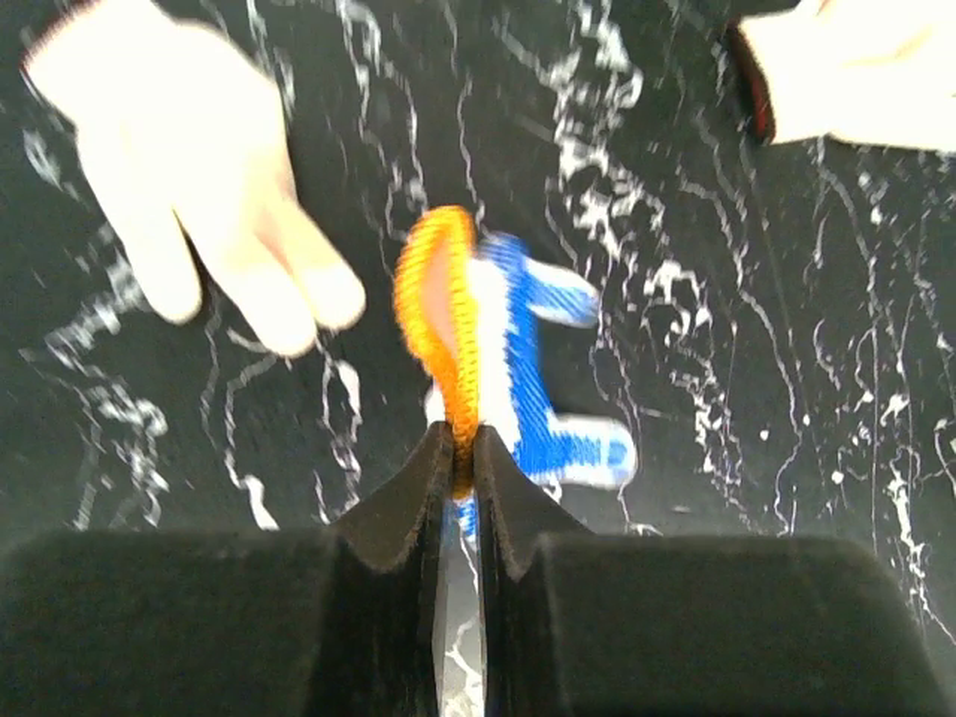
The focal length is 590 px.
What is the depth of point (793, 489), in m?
0.321
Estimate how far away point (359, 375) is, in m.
0.304
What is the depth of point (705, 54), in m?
0.336
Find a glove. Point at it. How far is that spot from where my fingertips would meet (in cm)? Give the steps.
Where the fingertips would meet: pixel (463, 437), depth: about 14.9 cm
Glove: pixel (177, 118), depth: about 29.3 cm
Ahead = object depth - fingertip depth = 29.3 - 14.9 = 14.4 cm
Right of the fingertips: about -14.6 cm
Down from the fingertips: about -14.3 cm
Straight-line distance = sqrt(ahead^2 + right^2 + down^2) = sqrt(14.4^2 + (-14.6)^2 + (-14.3)^2) = 25.0 cm
